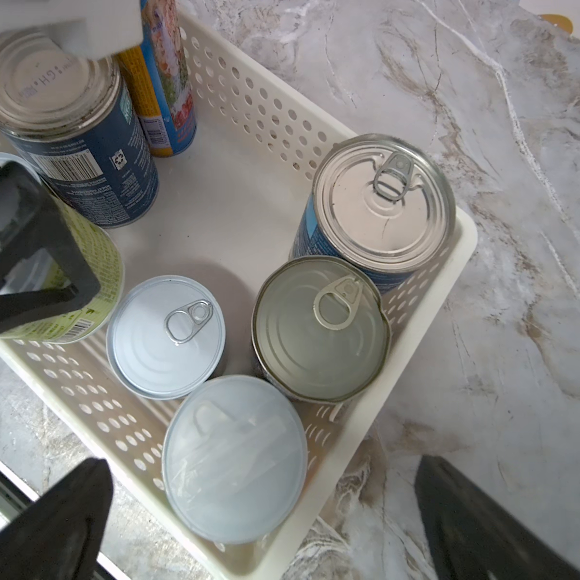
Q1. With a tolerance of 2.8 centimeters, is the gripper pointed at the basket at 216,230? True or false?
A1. false

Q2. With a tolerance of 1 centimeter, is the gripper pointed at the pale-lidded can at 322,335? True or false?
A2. false

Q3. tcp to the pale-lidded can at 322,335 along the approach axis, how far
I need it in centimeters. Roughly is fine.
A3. I'd say 8 centimeters.

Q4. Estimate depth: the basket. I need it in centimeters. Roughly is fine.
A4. Maybe 30 centimeters.

